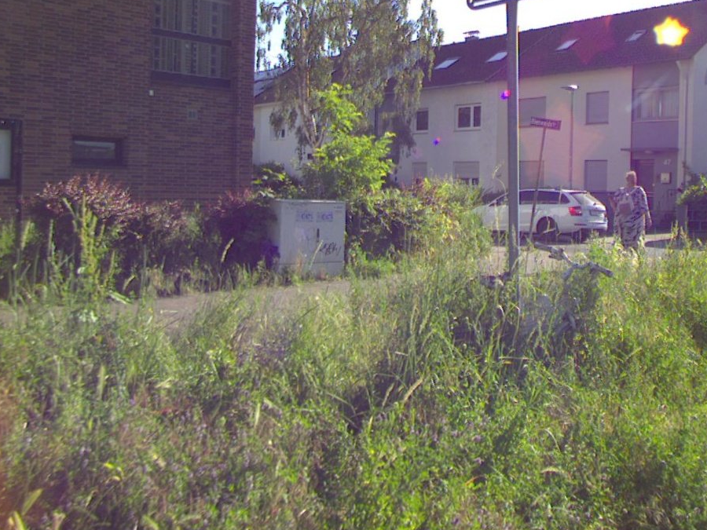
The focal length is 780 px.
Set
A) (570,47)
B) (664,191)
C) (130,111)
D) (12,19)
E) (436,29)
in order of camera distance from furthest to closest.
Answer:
(570,47)
(436,29)
(664,191)
(130,111)
(12,19)

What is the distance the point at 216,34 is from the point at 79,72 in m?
2.90

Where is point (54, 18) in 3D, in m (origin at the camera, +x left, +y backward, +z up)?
(4.84, -12.32, 3.84)

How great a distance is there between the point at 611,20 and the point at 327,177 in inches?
1143

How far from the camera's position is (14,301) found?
844cm

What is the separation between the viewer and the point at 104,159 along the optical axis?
1331 centimetres

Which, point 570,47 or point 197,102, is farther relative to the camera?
point 570,47

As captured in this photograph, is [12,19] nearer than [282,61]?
Yes

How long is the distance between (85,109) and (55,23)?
1397 millimetres

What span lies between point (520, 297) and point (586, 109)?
89.8 feet

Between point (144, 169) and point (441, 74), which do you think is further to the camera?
point (441, 74)

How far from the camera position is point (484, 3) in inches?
178

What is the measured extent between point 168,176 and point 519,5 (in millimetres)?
10515

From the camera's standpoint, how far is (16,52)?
1200 centimetres

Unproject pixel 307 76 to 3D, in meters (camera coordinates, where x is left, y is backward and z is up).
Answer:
(2.01, -33.66, 7.98)

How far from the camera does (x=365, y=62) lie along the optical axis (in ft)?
101

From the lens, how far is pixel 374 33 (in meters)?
32.7

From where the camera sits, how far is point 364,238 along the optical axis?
11.6 metres

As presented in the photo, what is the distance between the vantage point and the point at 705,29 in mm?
29179

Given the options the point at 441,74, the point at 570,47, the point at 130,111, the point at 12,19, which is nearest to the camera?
the point at 12,19

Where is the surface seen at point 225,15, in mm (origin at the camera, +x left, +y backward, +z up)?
(2469, -14653, 4624)

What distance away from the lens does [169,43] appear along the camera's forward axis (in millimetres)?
13836

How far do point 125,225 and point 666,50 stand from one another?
25517 millimetres
